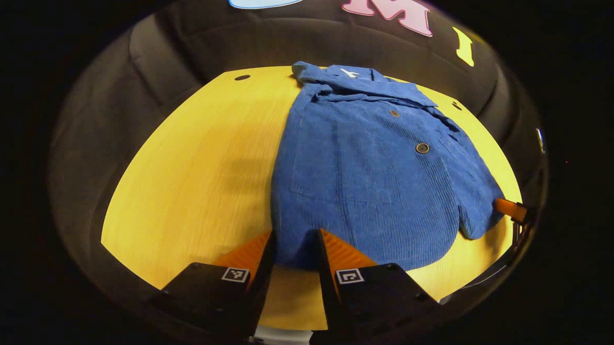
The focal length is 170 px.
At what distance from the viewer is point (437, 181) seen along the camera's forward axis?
17.1 centimetres

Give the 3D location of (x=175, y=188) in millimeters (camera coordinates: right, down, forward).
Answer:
(-171, 23, 167)

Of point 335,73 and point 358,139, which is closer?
point 358,139

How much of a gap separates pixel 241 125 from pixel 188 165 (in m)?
0.12

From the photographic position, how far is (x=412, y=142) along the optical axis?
22.4cm

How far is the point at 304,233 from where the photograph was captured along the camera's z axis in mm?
142

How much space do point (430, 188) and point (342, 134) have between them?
0.494 ft

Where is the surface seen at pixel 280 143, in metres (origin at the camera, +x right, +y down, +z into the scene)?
(-0.034, -0.044, 0.217)

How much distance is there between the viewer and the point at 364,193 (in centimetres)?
17.0

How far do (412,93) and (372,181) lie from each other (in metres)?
0.36

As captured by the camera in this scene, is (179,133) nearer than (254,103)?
Yes

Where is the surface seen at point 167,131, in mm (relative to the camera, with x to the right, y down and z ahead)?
(-290, -100, 250)

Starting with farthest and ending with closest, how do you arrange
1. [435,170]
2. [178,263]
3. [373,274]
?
[435,170], [178,263], [373,274]

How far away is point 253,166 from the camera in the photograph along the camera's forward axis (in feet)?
0.64

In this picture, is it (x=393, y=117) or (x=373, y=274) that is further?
(x=393, y=117)

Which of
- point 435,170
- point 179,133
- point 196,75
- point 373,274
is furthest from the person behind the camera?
point 196,75

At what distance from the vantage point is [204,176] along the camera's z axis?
0.601 feet

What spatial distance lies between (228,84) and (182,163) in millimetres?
376

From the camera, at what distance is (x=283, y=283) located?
113mm

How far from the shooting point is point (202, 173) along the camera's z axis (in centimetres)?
18.6

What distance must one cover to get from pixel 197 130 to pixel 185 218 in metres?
0.19

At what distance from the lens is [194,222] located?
0.464 feet

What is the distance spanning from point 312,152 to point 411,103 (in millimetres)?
312
